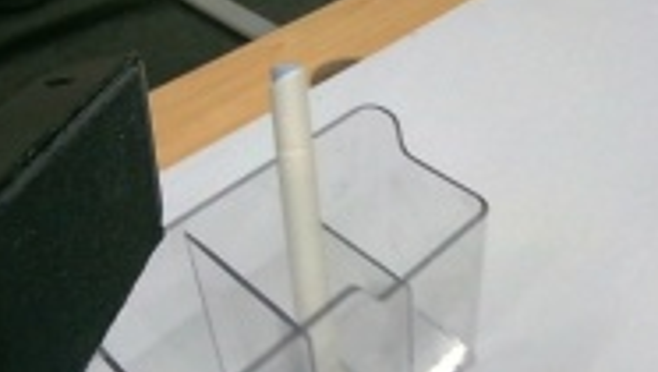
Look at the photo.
the holder at (295,356) or the spot at pixel (525,164) in front: holder at (295,356)
range to the stick at (298,249) (millimeters): 253
camera depth of the spot at pixel (390,193) (millimeters): 299
measured depth of the spot at pixel (185,33) (millimeters): 1804
closer one (the spot at pixel (426,324), the spot at pixel (8,51)): spot at pixel (426,324)
measured distance the holder at (295,356) to the spot at pixel (217,246) (millimeters): 59
estimated 3D distance, the spot at pixel (426,324) to the stick at (298,249) (millimeters): 52
